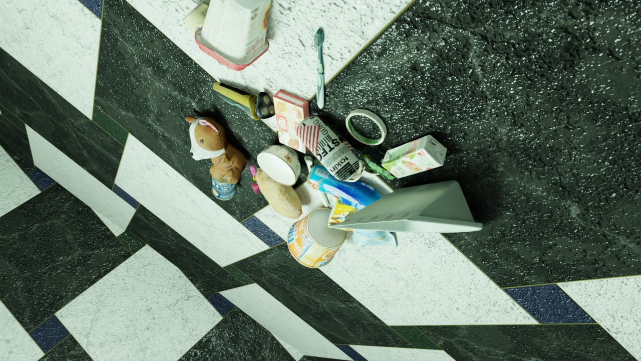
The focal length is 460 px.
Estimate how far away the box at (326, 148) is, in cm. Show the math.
Endpoints: (303, 119), (358, 179)
Real size: about 17.1 cm
Size in the image = sqrt((358 - 303)^2 + (179 - 119)^2) = 81 px
Distance = focal length * real size / size in the image = 460 * 17.1 / 81 = 97.1 cm
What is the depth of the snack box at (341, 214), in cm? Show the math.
Endpoints: (336, 199), (329, 226)
Real size: about 7.3 cm
Size in the image = sqrt((336 - 329)^2 + (226 - 199)^2) = 28 px
Distance = focal length * real size / size in the image = 460 * 7.3 / 28 = 119.9 cm
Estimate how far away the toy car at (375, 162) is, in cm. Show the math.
Endpoints: (364, 147), (394, 179)
Real size: about 9.2 cm
Size in the image = sqrt((394 - 364)^2 + (179 - 147)^2) = 44 px
Distance = focal length * real size / size in the image = 460 * 9.2 / 44 = 96.2 cm
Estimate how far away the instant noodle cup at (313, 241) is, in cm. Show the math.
Endpoints: (299, 263), (345, 230)
Real size: about 15.4 cm
Size in the image = sqrt((345 - 299)^2 + (263 - 230)^2) = 57 px
Distance = focal length * real size / size in the image = 460 * 15.4 / 57 = 124.3 cm
